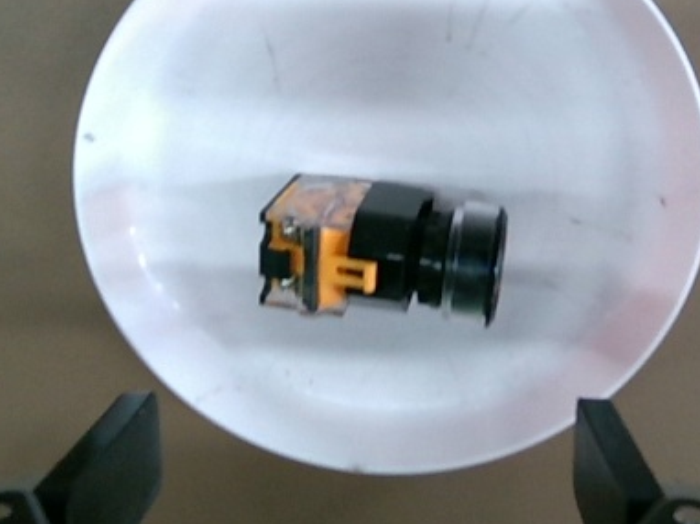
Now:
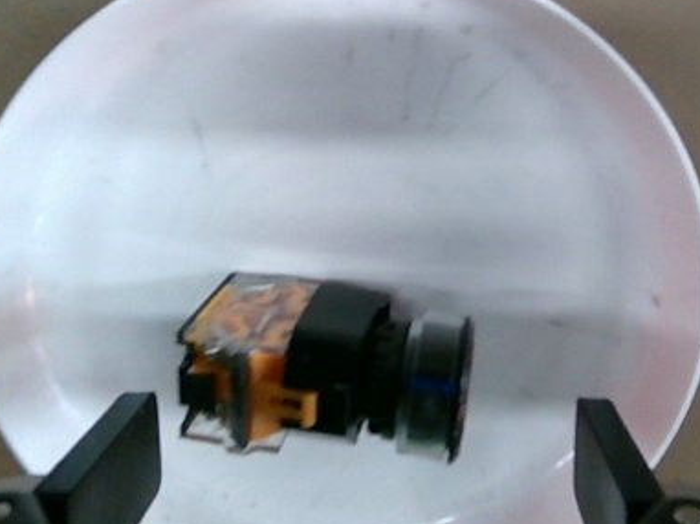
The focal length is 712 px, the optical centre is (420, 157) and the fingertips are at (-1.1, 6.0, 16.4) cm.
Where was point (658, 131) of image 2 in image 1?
[667, 50]
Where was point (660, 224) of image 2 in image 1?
[667, 134]
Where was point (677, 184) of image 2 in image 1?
[682, 98]
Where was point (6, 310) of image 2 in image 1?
[109, 203]
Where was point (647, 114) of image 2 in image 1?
[658, 35]
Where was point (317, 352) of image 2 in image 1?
[376, 231]
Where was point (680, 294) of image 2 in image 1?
[682, 196]
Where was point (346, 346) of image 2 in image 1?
[400, 226]
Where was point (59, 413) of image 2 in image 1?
[152, 292]
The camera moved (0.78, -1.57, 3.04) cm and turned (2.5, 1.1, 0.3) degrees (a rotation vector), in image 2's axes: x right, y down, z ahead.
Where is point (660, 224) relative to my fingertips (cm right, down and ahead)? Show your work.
Same point in image 1: (667, 134)
Lens distortion: small
Corrected for the turn = (667, 134) rotated by (-2.5, -1.1, -0.3) degrees = (652, 164)
Disparity in y = 164 − 224 = -60 px
Pixels from centre = 164 − 157 = 7 px
Depth = (focal length × move down − pixels from centre × move ahead) / disparity = (712 × (-1.57) − 7 × 3.04) / (-60) = (-1117.84 − 21.28) / (-60) = -1139.12 / (-60) = 19.0 cm
Right of the camera = (x − centre x) × depth / focal length = (660 − 420) × 19.0 / 712 = 6.4 cm
Down from the camera = (y − centre y) × depth / focal length = (224 − 157) × 19.0 / 712 = 1.8 cm
Offset = (right, down, depth) − fingertips = (6.4, 1.8, 19.0) − (-1.1, 6.0, 16.4) = (7.5, -4.2, 2.6) cm
Is that point where the fingertips would close? no
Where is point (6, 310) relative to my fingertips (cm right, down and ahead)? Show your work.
Same point in image 1: (109, 203)
Lens distortion: small
Corrected for the turn = (109, 203) rotated by (-2.5, -1.1, -0.3) degrees = (92, 237)
Disparity in x = 92 − 6 = 86 px
Pixels from centre = 92 − 420 = -328 px
Depth = (focal length × move right − pixels from centre × move ahead) / disparity = (712 × 0.78 − (-328) × 3.04) / 86 = (555.36 − (-997.12)) / 86 = 1552.48 / 86 = 18.1 cm
Right of the camera = (x − centre x) × depth / focal length = (6 − 420) × 18.1 / 712 = -10.5 cm
Down from the camera = (y − centre y) × depth / focal length = (310 − 157) × 18.1 / 712 = 3.9 cm
Offset = (right, down, depth) − fingertips = (-10.5, 3.9, 18.1) − (-1.1, 6.0, 16.4) = (-9.4, -2.1, 1.7) cm
Is that point where the fingertips would close? no
